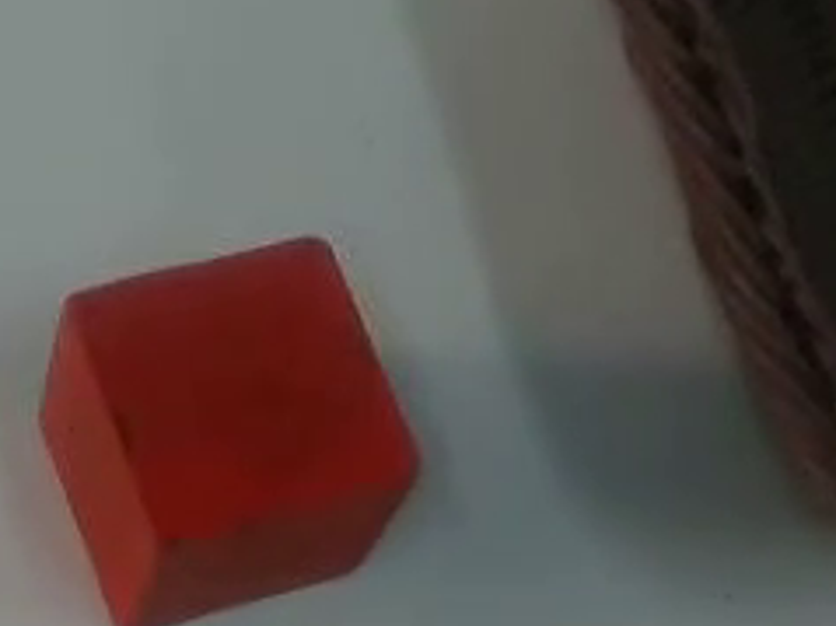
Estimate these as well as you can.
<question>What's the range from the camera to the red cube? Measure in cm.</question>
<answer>~35.8cm</answer>
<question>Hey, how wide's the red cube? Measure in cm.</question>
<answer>~6.3cm</answer>
